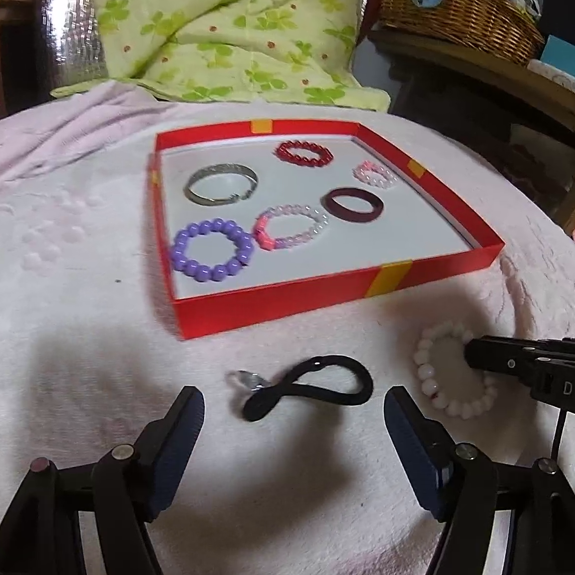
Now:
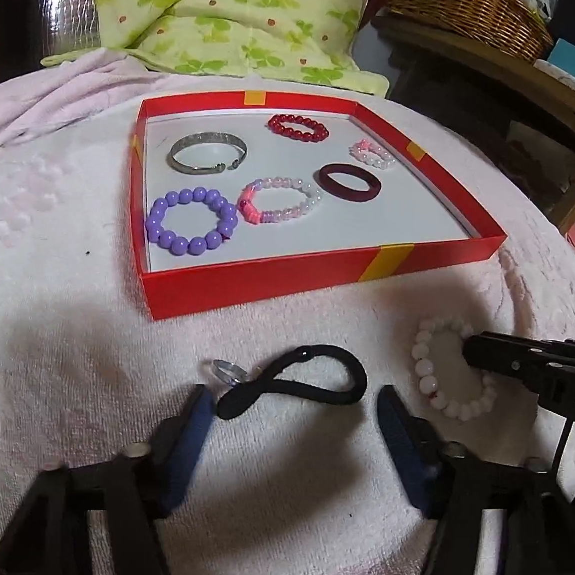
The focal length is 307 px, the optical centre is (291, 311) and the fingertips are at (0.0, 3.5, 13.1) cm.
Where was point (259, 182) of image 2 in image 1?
[270, 210]
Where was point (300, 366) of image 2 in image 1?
[313, 375]
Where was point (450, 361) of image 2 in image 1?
[452, 364]
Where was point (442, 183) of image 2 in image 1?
[442, 198]
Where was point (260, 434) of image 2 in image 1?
[281, 433]
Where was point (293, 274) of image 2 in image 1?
[305, 294]
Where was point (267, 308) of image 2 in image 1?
[284, 326]
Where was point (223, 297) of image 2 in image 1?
[245, 317]
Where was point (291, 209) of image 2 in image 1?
[301, 235]
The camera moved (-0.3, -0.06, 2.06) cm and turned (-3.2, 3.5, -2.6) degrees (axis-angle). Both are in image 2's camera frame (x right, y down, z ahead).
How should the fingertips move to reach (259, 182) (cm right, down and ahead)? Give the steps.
Same point in image 1: (270, 210)
Lens distortion: small
Without the rotation = (270, 210) rotated by (3.2, -3.5, 2.6) degrees = (256, 189)
Disparity in y = 189 - 182 = 7 px, too small to triangulate
Depth ≈ 19.9 cm
Right of the camera ≈ -2.2 cm
Down from the camera ≈ -9.0 cm
From the fingertips = (right, down, depth) - fingertips = (-2.2, -9.0, 19.9) - (0.0, 3.5, 13.1) = (-2.2, -12.5, 6.8) cm
Is that point where the fingertips would close? no
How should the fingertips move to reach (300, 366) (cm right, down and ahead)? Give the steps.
Same point in image 1: (313, 375)
Lens distortion: small
Without the rotation = (313, 375) rotated by (3.2, -3.5, 2.6) degrees = (292, 358)
Disparity in x = 292 - 300 = -8 px, too small to triangulate
Depth ≈ 13.9 cm
Right of the camera = (x - centre x) · depth / focal length = (300 - 291) · 13.9 / 307 = 0.4 cm
Down from the camera = (y - centre y) · depth / focal length = (366 - 311) · 13.9 / 307 = 2.5 cm
From the fingertips = (right, down, depth) - fingertips = (0.4, 2.5, 13.9) - (0.0, 3.5, 13.1) = (0.4, -1.0, 0.8) cm
Is that point where the fingertips would close? maybe
